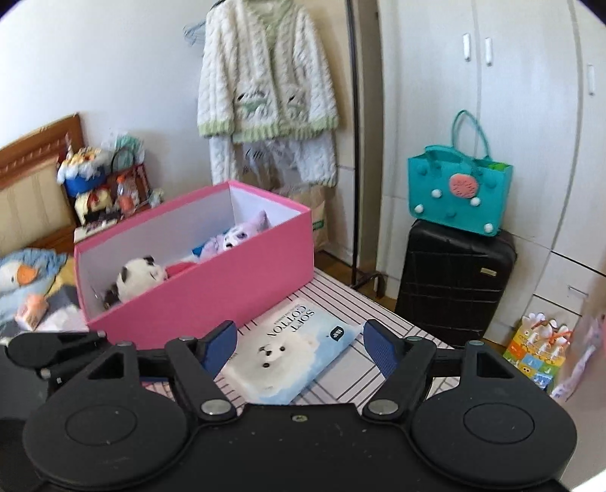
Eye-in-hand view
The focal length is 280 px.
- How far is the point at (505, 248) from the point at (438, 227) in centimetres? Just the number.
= 22.2
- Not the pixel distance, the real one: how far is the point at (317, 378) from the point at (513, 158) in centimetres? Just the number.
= 87.3
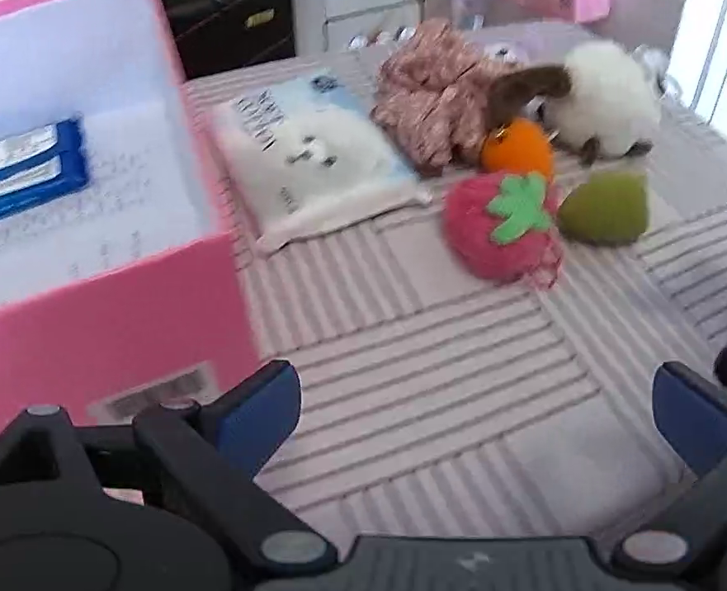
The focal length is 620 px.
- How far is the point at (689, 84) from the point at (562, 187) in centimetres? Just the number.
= 71.4
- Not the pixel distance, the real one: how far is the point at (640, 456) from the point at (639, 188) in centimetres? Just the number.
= 15.1
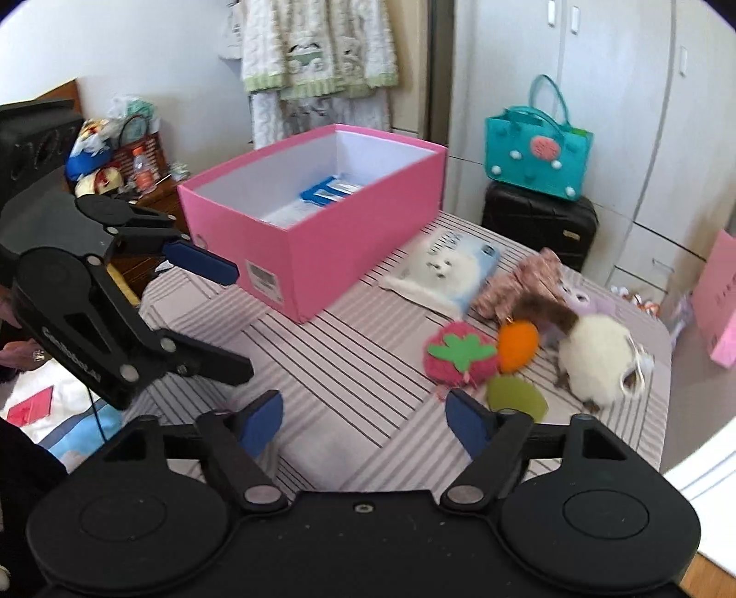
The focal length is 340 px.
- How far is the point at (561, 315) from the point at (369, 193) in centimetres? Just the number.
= 21.1
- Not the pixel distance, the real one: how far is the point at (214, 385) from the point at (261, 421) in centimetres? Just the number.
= 21.2
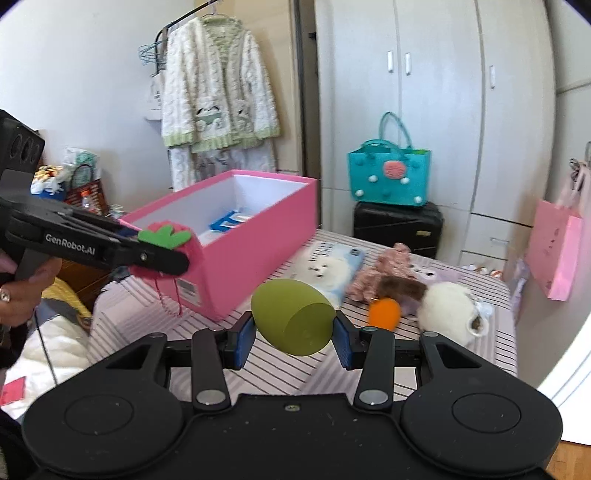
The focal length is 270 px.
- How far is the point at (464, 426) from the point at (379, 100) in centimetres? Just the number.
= 118.1
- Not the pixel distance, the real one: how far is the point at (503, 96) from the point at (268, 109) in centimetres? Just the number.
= 104.6
